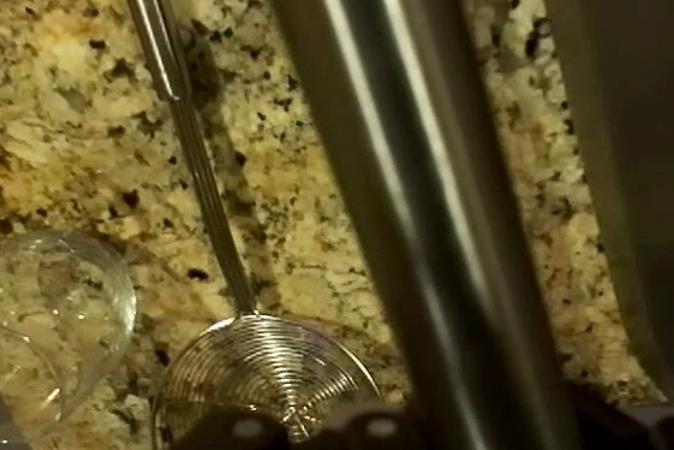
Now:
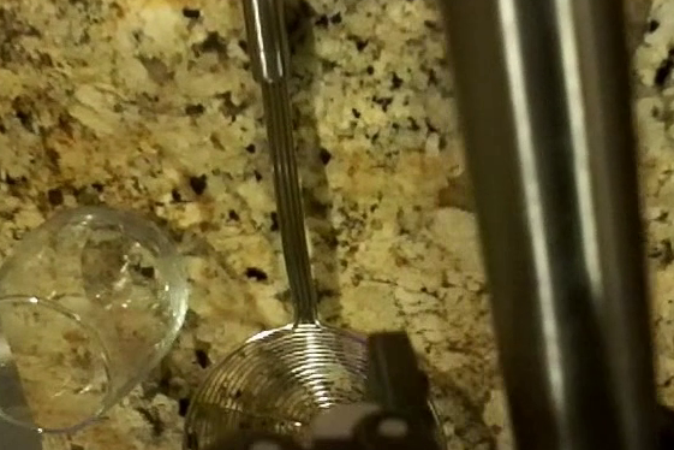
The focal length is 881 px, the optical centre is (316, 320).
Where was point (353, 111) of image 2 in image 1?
[258, 114]
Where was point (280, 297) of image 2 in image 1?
[222, 293]
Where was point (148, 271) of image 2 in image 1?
[98, 284]
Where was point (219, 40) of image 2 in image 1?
[127, 65]
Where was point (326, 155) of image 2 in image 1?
[241, 158]
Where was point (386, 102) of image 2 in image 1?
[286, 103]
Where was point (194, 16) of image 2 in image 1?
[100, 46]
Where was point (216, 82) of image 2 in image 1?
[131, 104]
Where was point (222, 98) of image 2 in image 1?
[139, 117]
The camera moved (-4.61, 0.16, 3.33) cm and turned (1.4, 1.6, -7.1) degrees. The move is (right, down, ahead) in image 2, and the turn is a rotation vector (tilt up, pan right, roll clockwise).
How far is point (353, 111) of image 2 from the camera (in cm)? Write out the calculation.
Same point in image 1: (258, 114)
Lens distortion: small
Without the rotation = (258, 114) rotated by (-1.4, -1.6, 7.1) degrees = (258, 129)
Parallax in x = 258 − 353 = -95 px
Pixels from centre = 258 − 316 = -58 px
Depth = (focal length × move right − pixels from centre × move ahead) ÷ parallax = (881 × (-4.61) − (-58) × 3.33) ÷ (-95) = (-4061.41 − (-193.14)) ÷ (-95) = -3868.27 ÷ (-95) = 40.7 cm
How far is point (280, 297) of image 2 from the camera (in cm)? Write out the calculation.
Same point in image 1: (222, 293)
Lens distortion: small
Without the rotation = (222, 293) rotated by (-1.4, -1.6, 7.1) degrees = (200, 301)
Parallax in x = 200 − 280 = -80 px
Pixels from centre = 200 − 316 = -116 px
Depth = (focal length × move right − pixels from centre × move ahead) ÷ parallax = (881 × (-4.61) − (-116) × 3.33) ÷ (-80) = (-4061.41 − (-386.28)) ÷ (-80) = -3675.13 ÷ (-80) = 45.9 cm
